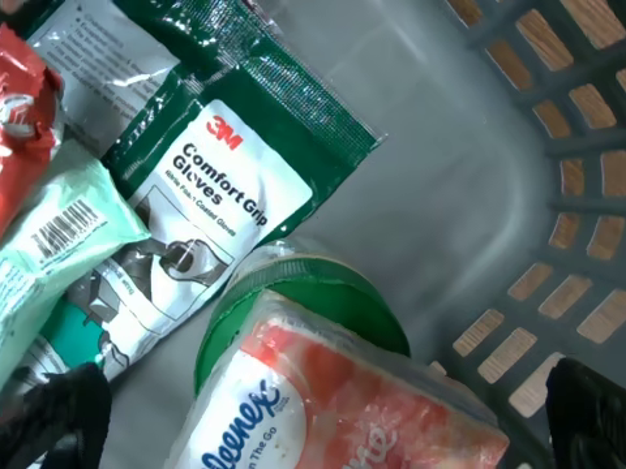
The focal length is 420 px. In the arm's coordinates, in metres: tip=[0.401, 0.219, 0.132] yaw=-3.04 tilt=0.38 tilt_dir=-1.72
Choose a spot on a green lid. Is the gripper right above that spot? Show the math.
Green lid: pixel (314, 280)
Spot straight below the gripper: (332, 382)
Error right in the image: about -0.003 m
Error up in the image: about 0.018 m
Image right, in the arm's axes = (cos(yaw), sin(yaw)) = (cos(-3.04), sin(-3.04)) = (-0.995, -0.101)
Image up, in the arm's axes = (-sin(yaw), cos(yaw)) = (0.101, -0.995)
Move = error right * image right + error up * image up = -0.003 * (-0.995, -0.101) + 0.018 * (0.101, -0.995) = (0.005, -0.018) m
Goal = tip + move = (0.401, 0.219) + (0.005, -0.018) = (0.406, 0.201) m
Length of the move = sqrt(0.005^2 + (-0.018)^2) = 0.019 m
Lined up (within 0.02 m)? 0.019 < 0.02, so yes
